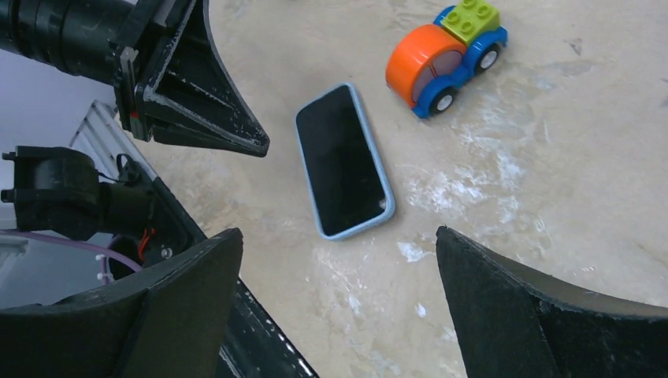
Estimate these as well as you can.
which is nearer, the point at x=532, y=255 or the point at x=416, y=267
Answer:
the point at x=532, y=255
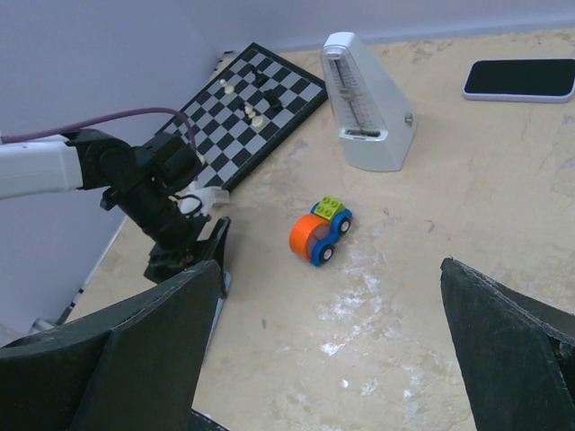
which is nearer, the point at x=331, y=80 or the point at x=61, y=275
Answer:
the point at x=331, y=80
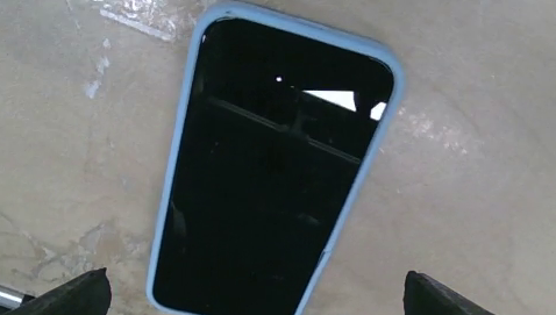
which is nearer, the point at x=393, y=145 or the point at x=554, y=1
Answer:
the point at x=554, y=1
